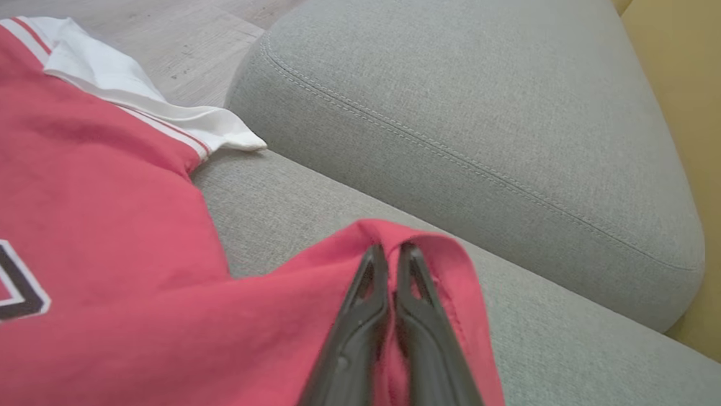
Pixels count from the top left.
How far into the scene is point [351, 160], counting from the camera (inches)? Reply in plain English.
About 14.4 in from the camera.

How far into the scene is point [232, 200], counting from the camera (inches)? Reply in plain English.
About 7.7 in from the camera.

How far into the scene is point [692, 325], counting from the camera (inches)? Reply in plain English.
About 14.5 in from the camera.

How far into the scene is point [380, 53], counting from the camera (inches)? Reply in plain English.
About 14.8 in from the camera.

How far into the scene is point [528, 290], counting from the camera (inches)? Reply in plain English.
About 8.0 in from the camera.

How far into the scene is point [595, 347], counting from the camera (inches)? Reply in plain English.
About 7.3 in from the camera.

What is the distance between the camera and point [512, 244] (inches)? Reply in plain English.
Roughly 13.9 in from the viewpoint.

